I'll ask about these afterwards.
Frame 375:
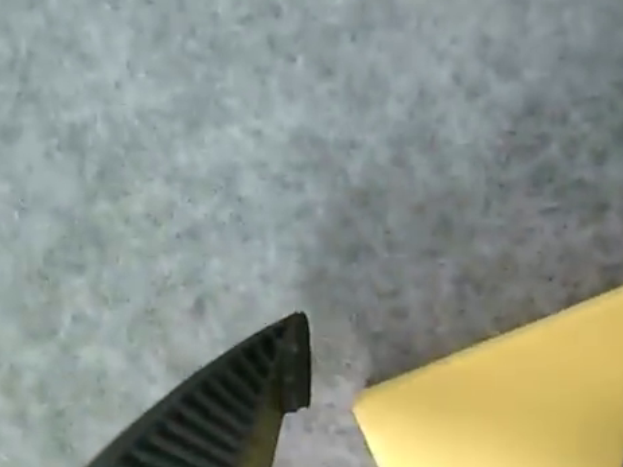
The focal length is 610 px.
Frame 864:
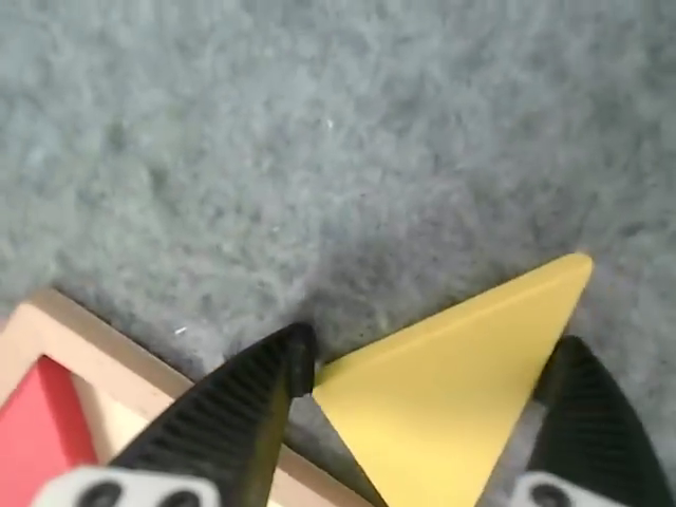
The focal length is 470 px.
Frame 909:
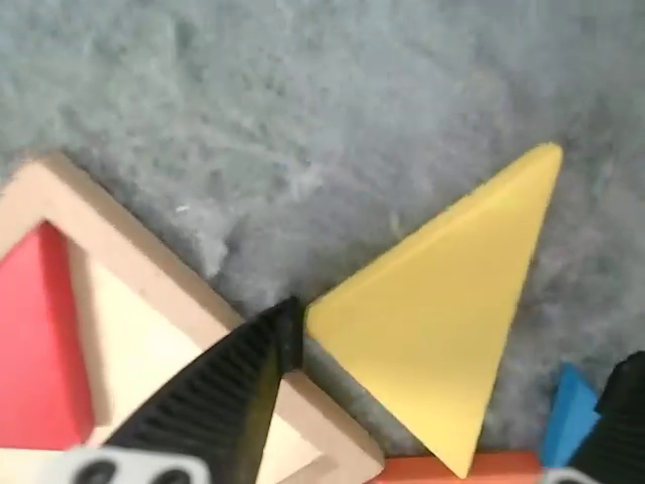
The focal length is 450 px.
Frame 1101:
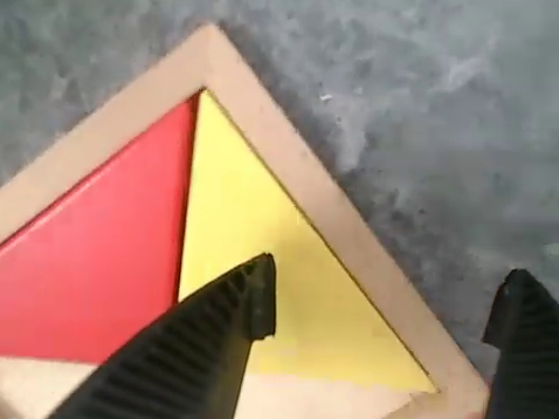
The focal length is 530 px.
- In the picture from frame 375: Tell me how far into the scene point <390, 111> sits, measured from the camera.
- I'd say 11.9 centimetres.
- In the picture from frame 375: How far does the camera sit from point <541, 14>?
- It's about 11.0 centimetres away.
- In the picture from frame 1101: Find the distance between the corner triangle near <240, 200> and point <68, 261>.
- Estimated: 4.3 centimetres.
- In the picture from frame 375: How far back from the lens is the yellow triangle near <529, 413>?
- Depth: 10.8 centimetres.
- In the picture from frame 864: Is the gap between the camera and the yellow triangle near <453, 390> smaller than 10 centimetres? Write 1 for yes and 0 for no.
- 0
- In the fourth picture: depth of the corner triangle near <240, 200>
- Somewhere near 12.7 centimetres.
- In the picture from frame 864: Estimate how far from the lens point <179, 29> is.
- Roughly 9.1 centimetres.
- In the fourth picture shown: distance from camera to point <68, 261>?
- Around 12.9 centimetres.
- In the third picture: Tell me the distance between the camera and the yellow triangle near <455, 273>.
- I'd say 10.5 centimetres.
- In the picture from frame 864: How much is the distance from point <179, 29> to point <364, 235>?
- My estimate is 5.5 centimetres.
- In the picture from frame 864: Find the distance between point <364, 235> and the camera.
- Estimated at 10.8 centimetres.
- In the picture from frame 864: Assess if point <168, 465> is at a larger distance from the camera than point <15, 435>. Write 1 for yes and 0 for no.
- 0
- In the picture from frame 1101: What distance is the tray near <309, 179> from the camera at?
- Close to 12.3 centimetres.
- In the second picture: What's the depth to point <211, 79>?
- Roughly 9.4 centimetres.
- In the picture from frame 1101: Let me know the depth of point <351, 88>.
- I'd say 12.5 centimetres.
